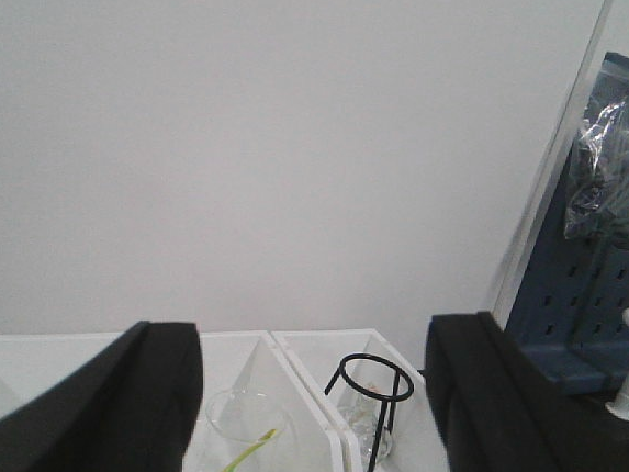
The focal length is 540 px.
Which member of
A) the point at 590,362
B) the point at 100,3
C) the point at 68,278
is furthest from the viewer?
the point at 590,362

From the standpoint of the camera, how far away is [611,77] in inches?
31.25

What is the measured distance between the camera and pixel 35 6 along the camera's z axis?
474 millimetres

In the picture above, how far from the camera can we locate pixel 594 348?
1007 mm

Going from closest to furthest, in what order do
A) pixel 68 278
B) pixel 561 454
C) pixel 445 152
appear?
pixel 561 454, pixel 68 278, pixel 445 152

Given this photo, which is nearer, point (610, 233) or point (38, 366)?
point (38, 366)

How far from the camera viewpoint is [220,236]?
63.6 centimetres

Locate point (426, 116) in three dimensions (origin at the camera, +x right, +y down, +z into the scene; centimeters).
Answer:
(14.6, -15.6, 70.3)

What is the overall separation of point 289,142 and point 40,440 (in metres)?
0.57

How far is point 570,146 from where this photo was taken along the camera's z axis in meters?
0.81

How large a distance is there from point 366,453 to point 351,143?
0.35m

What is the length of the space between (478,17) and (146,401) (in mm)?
704

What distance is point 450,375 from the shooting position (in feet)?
0.33

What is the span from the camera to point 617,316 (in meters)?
1.03

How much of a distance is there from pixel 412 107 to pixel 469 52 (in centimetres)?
10.5

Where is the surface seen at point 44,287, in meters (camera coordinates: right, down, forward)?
(-0.282, 0.053, 0.570)

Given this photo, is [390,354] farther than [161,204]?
Yes

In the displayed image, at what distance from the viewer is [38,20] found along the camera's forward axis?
1.569ft

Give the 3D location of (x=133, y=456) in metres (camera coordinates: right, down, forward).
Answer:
(-0.025, 0.031, 0.077)

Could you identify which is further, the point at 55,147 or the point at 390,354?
the point at 390,354

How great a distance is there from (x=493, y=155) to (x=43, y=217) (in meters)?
0.59

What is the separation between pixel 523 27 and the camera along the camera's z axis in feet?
2.35

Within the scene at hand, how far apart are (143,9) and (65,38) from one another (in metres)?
0.08
